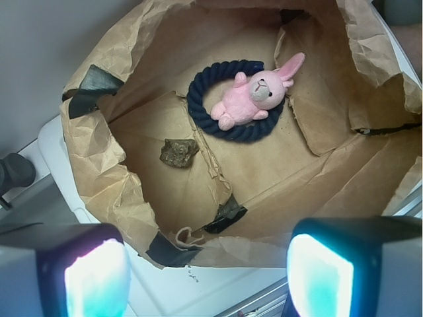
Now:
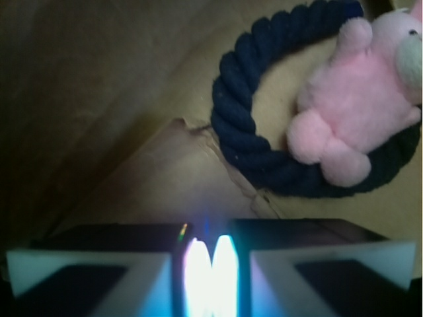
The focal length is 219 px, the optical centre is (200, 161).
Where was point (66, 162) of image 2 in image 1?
[128, 95]
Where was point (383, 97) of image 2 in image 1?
[244, 101]
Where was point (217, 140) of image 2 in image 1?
[187, 104]
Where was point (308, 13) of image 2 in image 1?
[237, 64]
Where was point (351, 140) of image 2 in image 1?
[231, 114]
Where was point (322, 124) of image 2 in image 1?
[222, 106]
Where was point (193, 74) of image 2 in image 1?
[187, 76]
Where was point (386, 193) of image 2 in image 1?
[254, 149]
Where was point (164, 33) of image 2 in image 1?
[179, 58]
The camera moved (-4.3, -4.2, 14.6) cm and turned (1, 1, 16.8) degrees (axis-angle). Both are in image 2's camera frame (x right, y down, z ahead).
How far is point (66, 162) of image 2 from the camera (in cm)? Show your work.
Match in image 1: (128, 95)
Lens distortion: too large to triangulate
Depth ≈ 9.0 cm
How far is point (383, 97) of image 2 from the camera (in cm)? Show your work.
Match in image 1: (244, 101)
Lens distortion: too large to triangulate
Depth ≈ 7.1 cm
